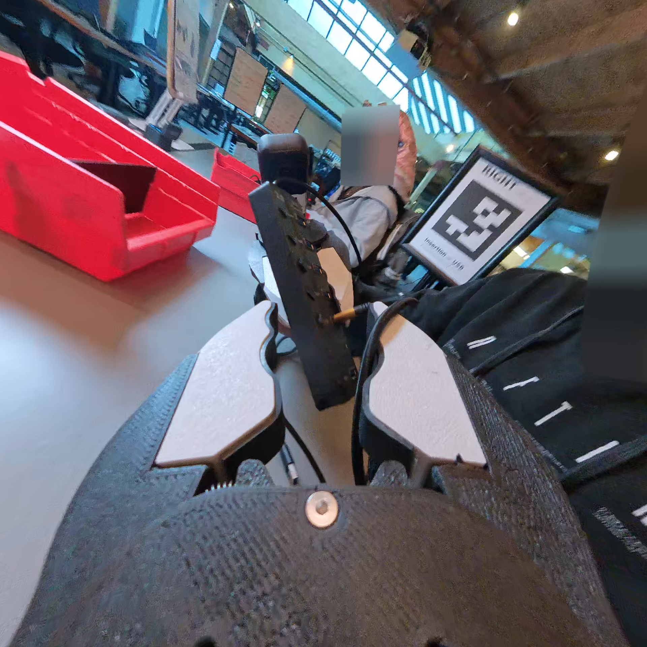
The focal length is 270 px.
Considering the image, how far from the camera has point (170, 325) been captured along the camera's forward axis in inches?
11.35

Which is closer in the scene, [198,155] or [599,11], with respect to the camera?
[198,155]

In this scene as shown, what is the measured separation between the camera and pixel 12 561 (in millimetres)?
125

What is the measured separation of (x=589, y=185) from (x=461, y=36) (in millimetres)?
3187

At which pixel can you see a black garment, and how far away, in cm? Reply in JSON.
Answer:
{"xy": [525, 350], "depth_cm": 32.5}

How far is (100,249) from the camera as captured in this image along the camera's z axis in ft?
0.844

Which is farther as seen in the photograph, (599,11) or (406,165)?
(599,11)

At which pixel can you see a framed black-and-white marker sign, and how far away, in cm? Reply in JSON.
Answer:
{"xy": [479, 217], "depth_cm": 70.2}

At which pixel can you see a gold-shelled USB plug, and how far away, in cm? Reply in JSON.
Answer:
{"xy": [350, 311], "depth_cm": 20.3}

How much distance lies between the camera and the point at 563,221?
4684mm

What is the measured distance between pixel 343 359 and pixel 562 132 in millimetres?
5714

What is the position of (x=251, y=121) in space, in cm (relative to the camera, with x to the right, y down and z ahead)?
(-70.8, -198.9, 267.3)

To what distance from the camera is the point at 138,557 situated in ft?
0.143

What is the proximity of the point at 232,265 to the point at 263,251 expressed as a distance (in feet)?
0.751

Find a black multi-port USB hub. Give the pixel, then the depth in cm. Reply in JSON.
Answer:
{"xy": [308, 297], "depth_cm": 19.1}

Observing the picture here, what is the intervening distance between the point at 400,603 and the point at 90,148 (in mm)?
569

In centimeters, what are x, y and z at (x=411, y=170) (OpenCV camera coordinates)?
(35.4, -61.1, 108.5)

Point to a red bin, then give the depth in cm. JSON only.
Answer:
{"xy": [87, 210], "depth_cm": 23.8}

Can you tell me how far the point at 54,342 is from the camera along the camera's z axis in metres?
0.210

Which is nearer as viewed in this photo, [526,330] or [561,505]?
[561,505]

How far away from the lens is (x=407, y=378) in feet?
0.273

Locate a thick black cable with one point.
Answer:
[367, 350]

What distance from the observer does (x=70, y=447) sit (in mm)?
168
